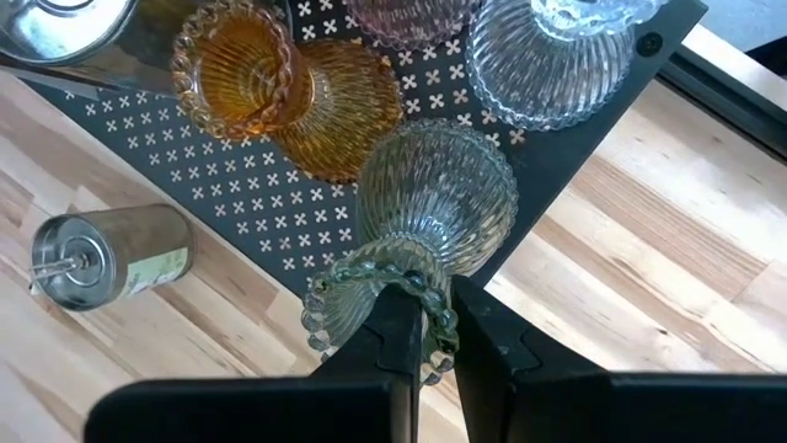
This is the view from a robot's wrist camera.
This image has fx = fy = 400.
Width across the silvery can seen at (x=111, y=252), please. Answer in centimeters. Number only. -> 6.9
